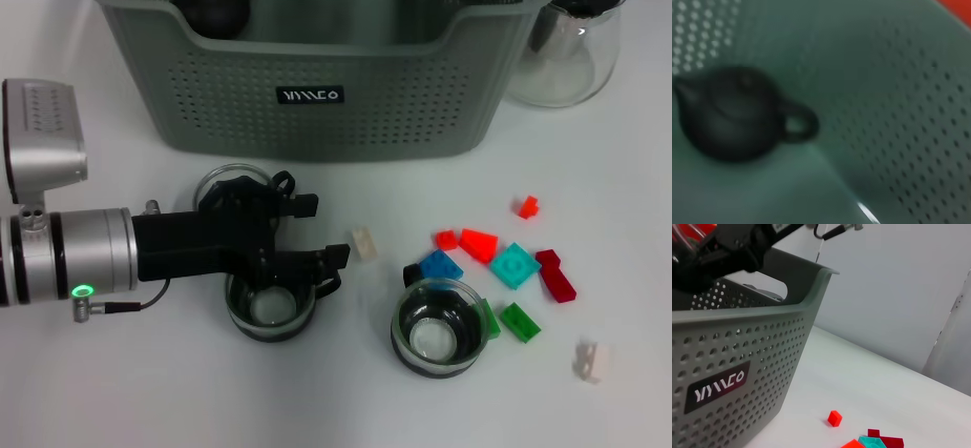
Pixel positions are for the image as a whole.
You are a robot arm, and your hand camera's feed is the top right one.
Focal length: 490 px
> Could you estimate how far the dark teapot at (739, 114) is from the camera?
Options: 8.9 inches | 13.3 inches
13.3 inches
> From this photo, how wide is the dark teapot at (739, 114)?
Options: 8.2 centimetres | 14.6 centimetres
8.2 centimetres
